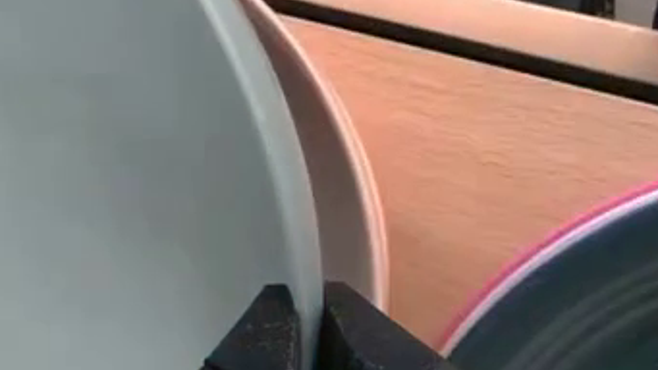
Along the viewing direction, how far away is pixel (x=411, y=164)?
(1) 0.08 m
(2) 0.39 m
(3) 0.18 m
3
From the camera, how far is pixel (x=369, y=70)?
(1) 0.18 m
(2) 0.37 m
1
Could you figure out which of pixel (x=552, y=26) and pixel (x=97, y=189) is farther away?
(1) pixel (x=97, y=189)
(2) pixel (x=552, y=26)
2
Kindly provide the distance between pixel (x=552, y=26) and pixel (x=143, y=54).
(1) 0.36 m
(2) 0.10 m
(3) 0.23 m
(4) 0.15 m
3
what is distance of pixel (x=143, y=54) to the camera
(1) 0.22 m
(2) 0.12 m
(3) 0.44 m
2
